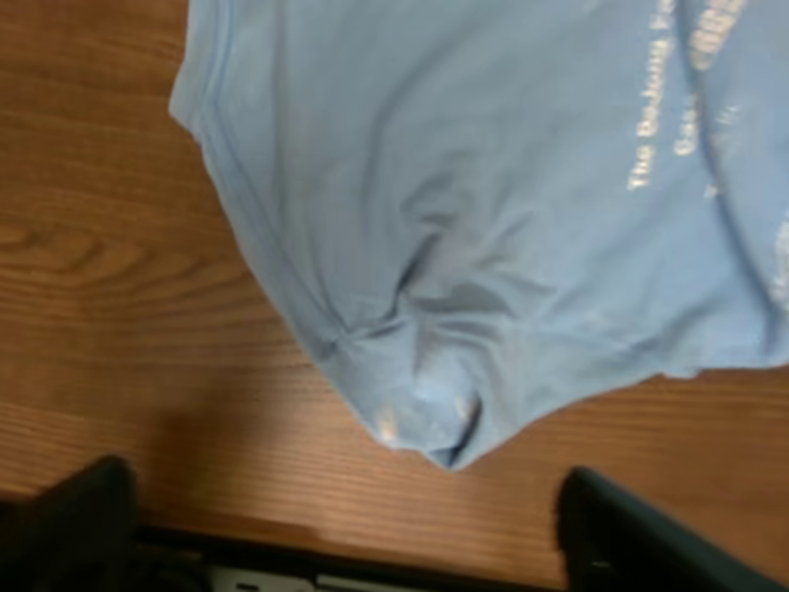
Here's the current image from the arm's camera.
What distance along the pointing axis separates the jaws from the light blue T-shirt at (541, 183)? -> About 20.4 cm, forward only.
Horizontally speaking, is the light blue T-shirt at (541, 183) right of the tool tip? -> yep
